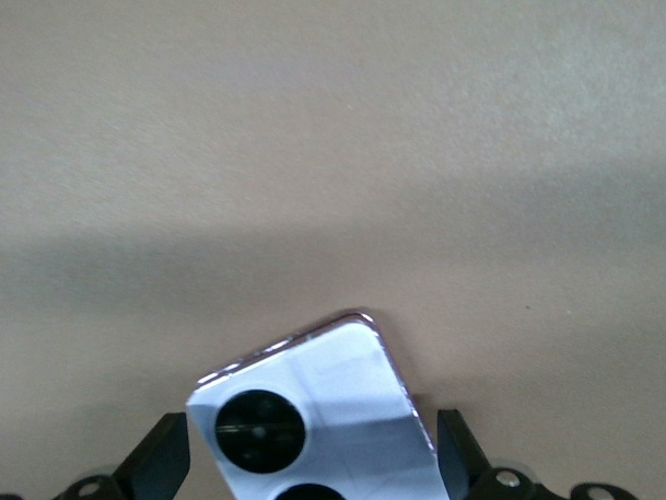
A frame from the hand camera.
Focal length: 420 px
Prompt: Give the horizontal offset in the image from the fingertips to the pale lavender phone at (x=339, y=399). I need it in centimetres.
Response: 1.0 cm to the right

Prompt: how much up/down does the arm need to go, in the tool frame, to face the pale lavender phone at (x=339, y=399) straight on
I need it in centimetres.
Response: 1.5 cm up

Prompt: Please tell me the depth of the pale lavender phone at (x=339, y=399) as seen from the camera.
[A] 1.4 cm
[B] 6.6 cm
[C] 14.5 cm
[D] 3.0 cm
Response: C

